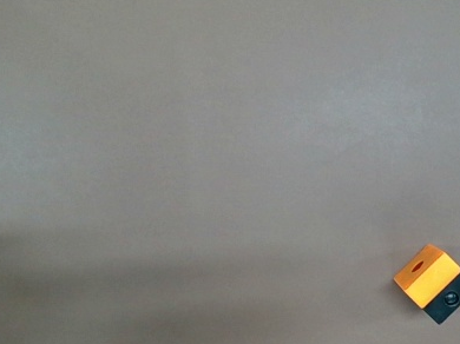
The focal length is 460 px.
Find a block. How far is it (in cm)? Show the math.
Pixel: (432, 279)
Edge pixels: (412, 259), (458, 305)
Span in pixels = sqrt((458 - 412)**2 + (305 - 259)**2) = 65 px
Actual span ~ 8.6 cm
Distance from the camera = focal length * actual span / span in pixels = 460 * 8.6 / 65 = 60.9 cm
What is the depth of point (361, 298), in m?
0.655
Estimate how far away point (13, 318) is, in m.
0.667
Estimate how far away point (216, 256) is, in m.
0.653
